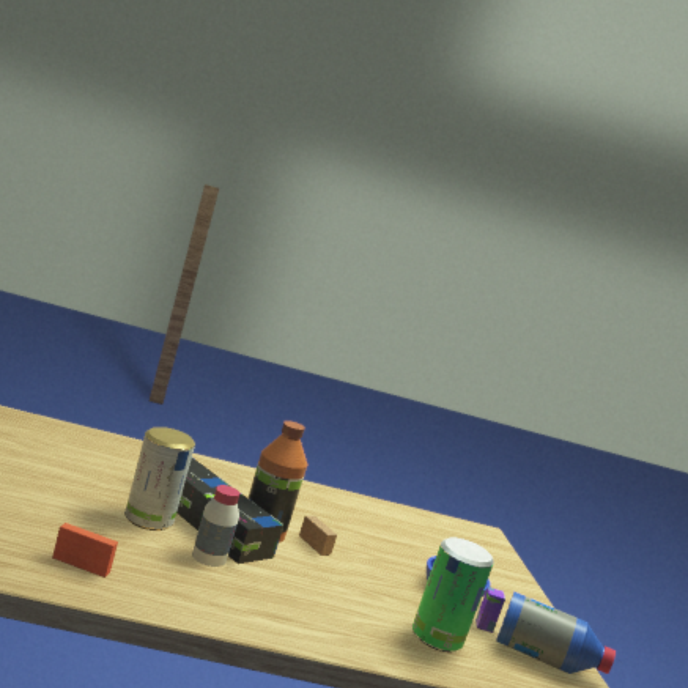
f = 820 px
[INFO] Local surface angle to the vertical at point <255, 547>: 0°
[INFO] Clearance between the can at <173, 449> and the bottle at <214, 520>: 53 millimeters
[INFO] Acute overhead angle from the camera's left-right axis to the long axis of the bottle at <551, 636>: 19°
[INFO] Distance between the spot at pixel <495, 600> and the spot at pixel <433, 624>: 121 millimeters
